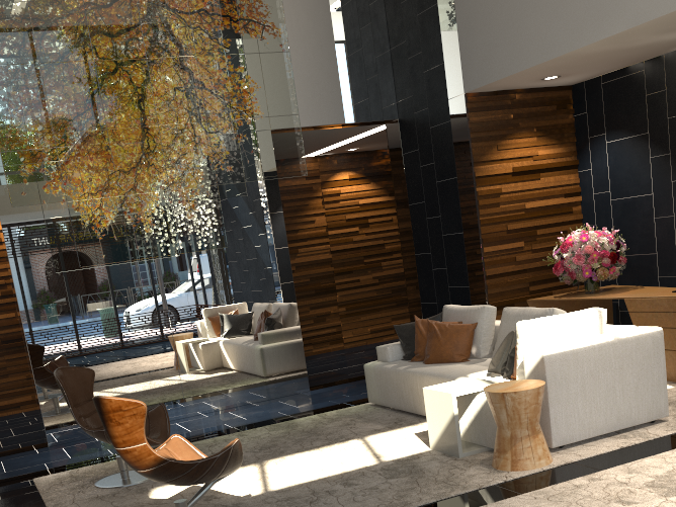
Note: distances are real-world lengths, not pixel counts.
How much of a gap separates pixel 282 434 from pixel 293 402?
160cm

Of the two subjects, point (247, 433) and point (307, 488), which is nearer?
point (307, 488)

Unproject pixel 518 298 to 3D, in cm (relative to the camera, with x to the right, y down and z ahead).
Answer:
(187, 46, 906)

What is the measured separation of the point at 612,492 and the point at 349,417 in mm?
3413

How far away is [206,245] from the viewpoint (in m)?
8.23

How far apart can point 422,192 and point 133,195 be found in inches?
131

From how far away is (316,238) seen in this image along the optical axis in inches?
507

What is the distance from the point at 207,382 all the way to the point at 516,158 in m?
3.91

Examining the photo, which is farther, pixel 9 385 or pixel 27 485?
pixel 9 385

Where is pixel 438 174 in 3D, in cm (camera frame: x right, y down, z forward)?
(107, -81, 952)

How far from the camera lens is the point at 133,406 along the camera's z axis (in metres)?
4.68

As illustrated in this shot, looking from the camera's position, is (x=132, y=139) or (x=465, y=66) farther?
(x=465, y=66)

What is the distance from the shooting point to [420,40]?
31.3 feet

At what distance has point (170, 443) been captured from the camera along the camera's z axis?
536 centimetres

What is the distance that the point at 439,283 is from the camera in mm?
9757

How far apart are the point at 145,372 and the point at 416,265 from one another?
334 cm

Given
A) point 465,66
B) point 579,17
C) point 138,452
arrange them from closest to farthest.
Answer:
point 138,452 < point 579,17 < point 465,66

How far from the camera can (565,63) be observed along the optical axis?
799 cm

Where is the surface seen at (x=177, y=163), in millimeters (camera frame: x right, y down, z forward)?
(-1442, -783, 8165)

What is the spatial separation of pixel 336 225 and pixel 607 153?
4.84m

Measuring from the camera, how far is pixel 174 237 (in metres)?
8.11

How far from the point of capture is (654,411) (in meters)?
5.98

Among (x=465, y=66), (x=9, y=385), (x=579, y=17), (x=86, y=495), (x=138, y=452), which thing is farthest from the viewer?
(x=9, y=385)
